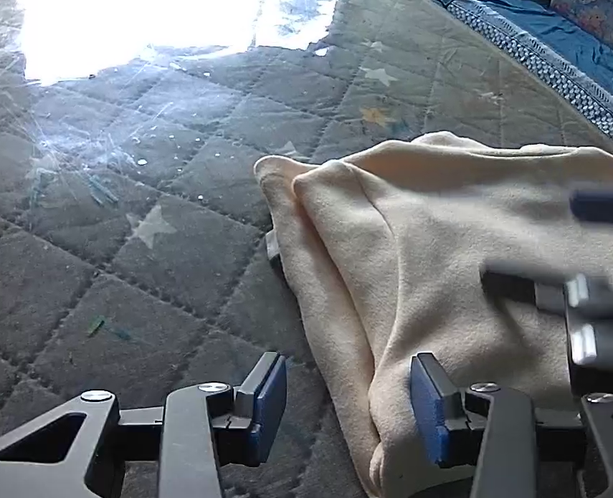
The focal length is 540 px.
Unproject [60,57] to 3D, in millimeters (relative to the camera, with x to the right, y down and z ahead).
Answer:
(-164, -123, 305)

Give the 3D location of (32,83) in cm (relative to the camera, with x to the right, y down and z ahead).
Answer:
(-16.8, -9.8, 28.0)

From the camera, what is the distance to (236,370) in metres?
0.188

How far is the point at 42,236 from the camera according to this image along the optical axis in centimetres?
20.7

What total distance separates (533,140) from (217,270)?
0.239m

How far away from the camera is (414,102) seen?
33.4 centimetres

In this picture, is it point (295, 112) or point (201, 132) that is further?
point (295, 112)

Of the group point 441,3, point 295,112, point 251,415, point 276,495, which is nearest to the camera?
point 251,415

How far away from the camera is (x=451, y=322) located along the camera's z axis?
0.195 metres

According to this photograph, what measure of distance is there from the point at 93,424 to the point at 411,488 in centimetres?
11.3

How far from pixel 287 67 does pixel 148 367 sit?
22.9 cm

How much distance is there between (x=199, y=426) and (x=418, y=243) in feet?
0.492

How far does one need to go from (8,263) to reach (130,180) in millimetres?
70

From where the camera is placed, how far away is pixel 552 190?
286 millimetres

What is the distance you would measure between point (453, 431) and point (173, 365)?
11.6 cm

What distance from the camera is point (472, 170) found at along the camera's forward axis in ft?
0.916

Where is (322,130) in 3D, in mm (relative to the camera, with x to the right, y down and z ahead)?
(9, -66, 292)

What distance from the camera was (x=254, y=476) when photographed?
6.39 inches

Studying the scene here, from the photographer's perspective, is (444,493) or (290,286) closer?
(444,493)

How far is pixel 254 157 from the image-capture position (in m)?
0.264

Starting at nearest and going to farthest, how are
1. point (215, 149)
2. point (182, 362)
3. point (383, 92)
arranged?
point (182, 362) < point (215, 149) < point (383, 92)

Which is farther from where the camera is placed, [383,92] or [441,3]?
[441,3]

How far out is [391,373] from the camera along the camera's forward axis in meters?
0.175
